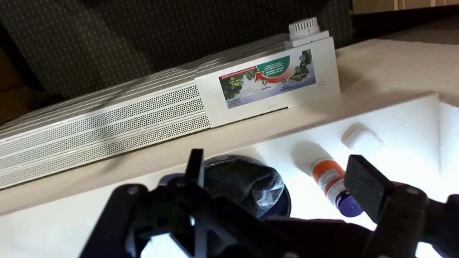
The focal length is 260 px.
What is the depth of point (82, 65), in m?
1.144
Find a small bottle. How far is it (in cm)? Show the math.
Position in the image: (327, 174)
Edge pixels: (317, 160), (358, 214)
Apparent size = sqrt((358 - 317)^2 + (214 - 160)^2) = 68 px
Physical size: about 11.0 cm
Distance = focal length * physical size / apparent size = 260 * 11.0 / 68 = 42.1 cm
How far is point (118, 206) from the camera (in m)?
0.097
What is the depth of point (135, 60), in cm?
114.6
